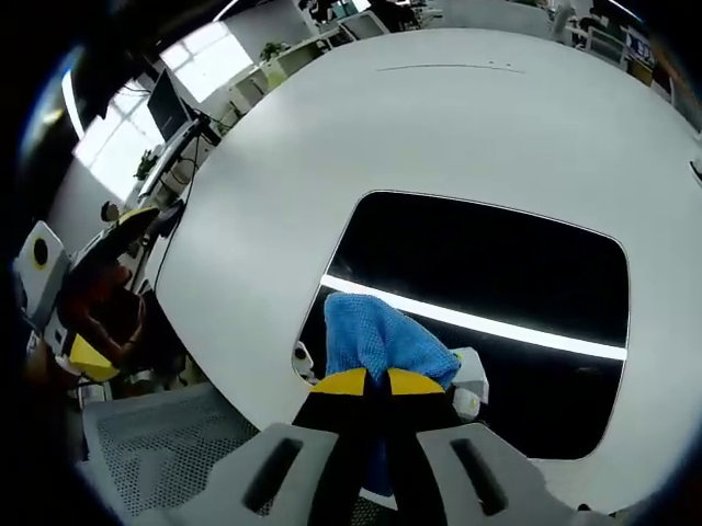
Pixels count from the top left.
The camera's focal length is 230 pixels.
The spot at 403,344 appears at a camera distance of 4.4 inches.
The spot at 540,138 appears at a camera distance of 6.2 inches.
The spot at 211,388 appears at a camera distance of 6.7 inches.
